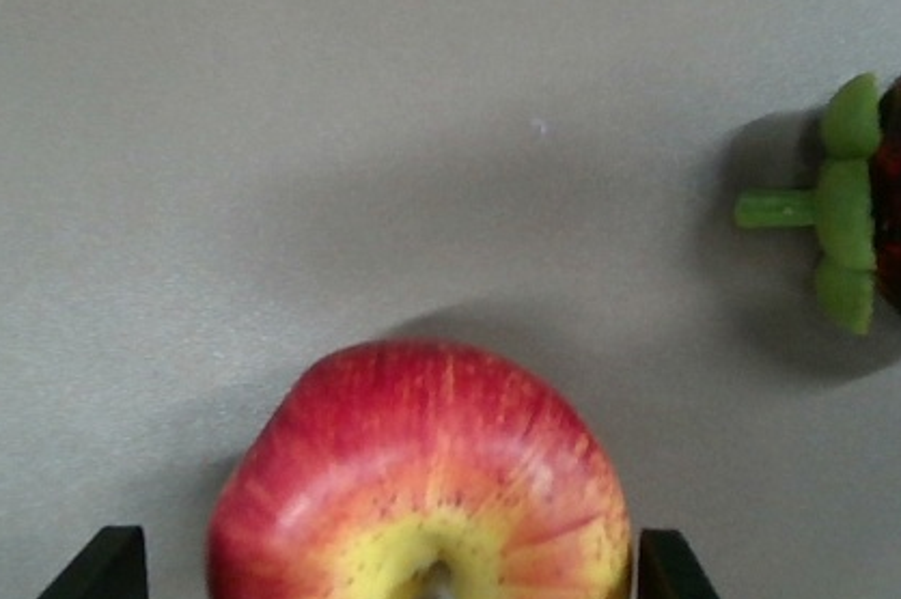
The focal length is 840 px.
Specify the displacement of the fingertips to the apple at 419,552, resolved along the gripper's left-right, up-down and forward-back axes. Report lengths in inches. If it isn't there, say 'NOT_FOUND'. right by 0.3 / up by 0.8 / back by 1.3
